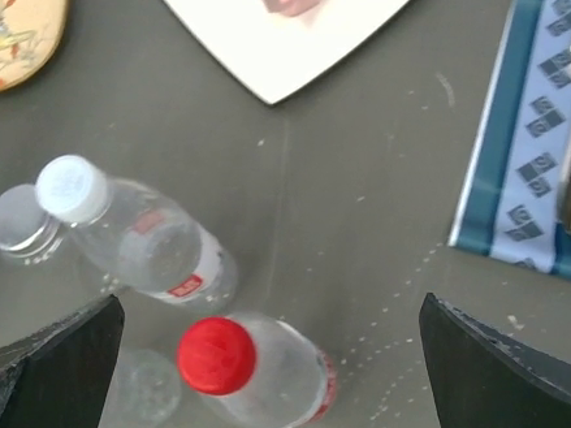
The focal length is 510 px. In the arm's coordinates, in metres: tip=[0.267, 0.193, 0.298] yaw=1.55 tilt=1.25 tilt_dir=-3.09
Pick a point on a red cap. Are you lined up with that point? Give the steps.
Red cap: pixel (215, 351)
Spot straight below the gripper: (348, 388)
Gap right in the picture ≈ -0.035 m
Gap up in the picture ≈ -0.004 m
Picture right, in the arm's axes = (cos(yaw), sin(yaw)) = (cos(1.55), sin(1.55)) = (0.021, 1.000)
Picture up, in the arm's axes = (-sin(yaw), cos(yaw)) = (-1.000, 0.021)
Move = gap right * picture right + gap up * picture up = -0.035 * (0.021, 1.000) + (-0.004) * (-1.000, 0.021) = (0.003, -0.035) m
Goal = tip + move = (0.267, 0.193) + (0.003, -0.035) = (0.270, 0.158) m
Length of the move = sqrt(0.003^2 + (-0.035)^2) = 0.035 m
Lined up (within 0.02 m)? 0.035 >= 0.02, so no
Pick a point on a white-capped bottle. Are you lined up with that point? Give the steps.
White-capped bottle: pixel (134, 233)
Spot straight below the gripper: (348, 388)
Gap right in the picture ≈ -0.104 m
Gap up in the picture ≈ 0.072 m
Picture right, in the arm's axes = (cos(yaw), sin(yaw)) = (cos(1.55), sin(1.55)) = (0.021, 1.000)
Picture up, in the arm's axes = (-sin(yaw), cos(yaw)) = (-1.000, 0.021)
Move = gap right * picture right + gap up * picture up = -0.104 * (0.021, 1.000) + 0.072 * (-1.000, 0.021) = (-0.074, -0.102) m
Goal = tip + move = (0.267, 0.193) + (-0.074, -0.102) = (0.193, 0.091) m
Length of the move = sqrt((-0.074)^2 + (-0.102)^2) = 0.126 m
Lined up (within 0.02 m)? 0.126 >= 0.02, so no
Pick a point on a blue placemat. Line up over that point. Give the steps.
Blue placemat: pixel (505, 221)
Spot straight below the gripper: (348, 388)
Gap right in the picture ≈ 0.136 m
Gap up in the picture ≈ 0.130 m
Picture right, in the arm's axes = (cos(yaw), sin(yaw)) = (cos(1.55), sin(1.55)) = (0.021, 1.000)
Picture up, in the arm's axes = (-sin(yaw), cos(yaw)) = (-1.000, 0.021)
Move = gap right * picture right + gap up * picture up = 0.136 * (0.021, 1.000) + 0.130 * (-1.000, 0.021) = (-0.127, 0.139) m
Goal = tip + move = (0.267, 0.193) + (-0.127, 0.139) = (0.140, 0.332) m
Length of the move = sqrt((-0.127)^2 + 0.139^2) = 0.188 m
Lined up to begin with (within 0.02 m)? 0.188 >= 0.02, so no
